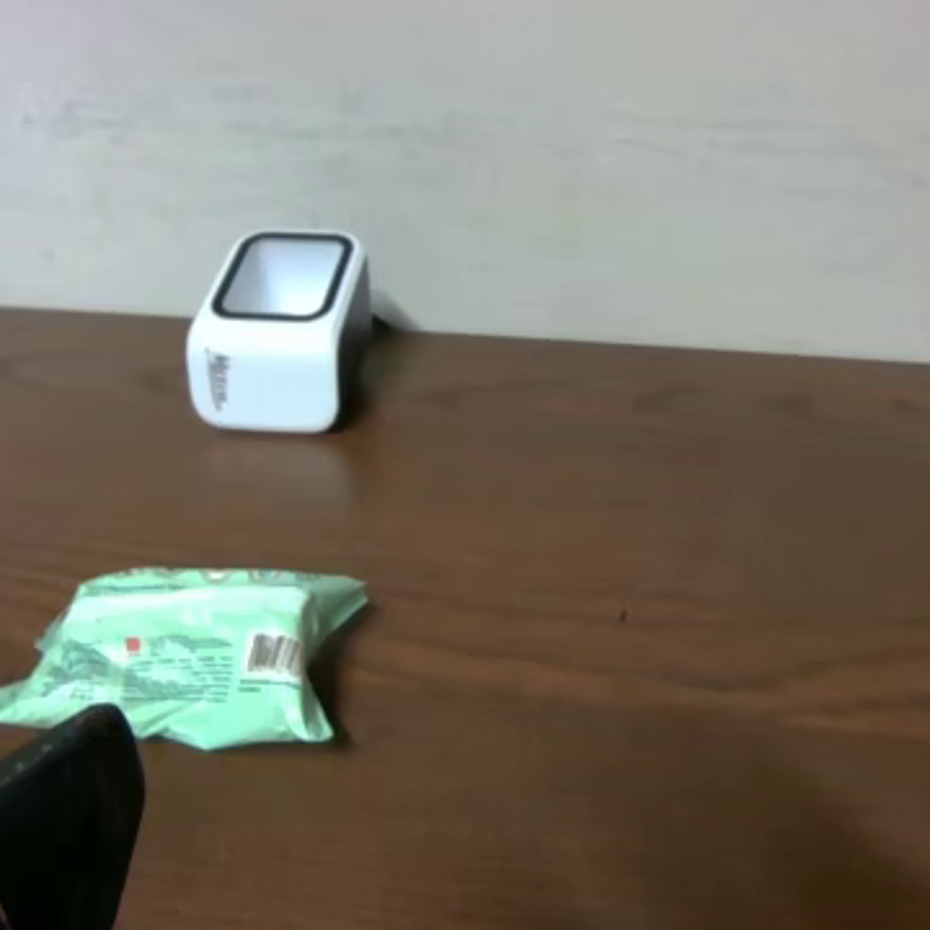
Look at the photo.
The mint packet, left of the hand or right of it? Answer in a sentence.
Aligning the TCP with the mint packet requires a shift to the left.
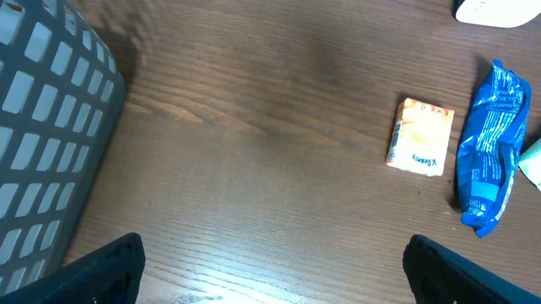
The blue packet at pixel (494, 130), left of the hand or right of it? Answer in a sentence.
Aligning the TCP with the blue packet at pixel (494, 130) requires a shift to the right.
